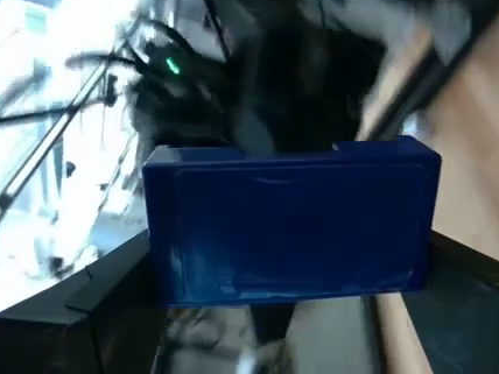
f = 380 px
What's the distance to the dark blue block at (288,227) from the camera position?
Its depth is about 8 centimetres.
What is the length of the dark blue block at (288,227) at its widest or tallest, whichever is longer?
6 centimetres or so.
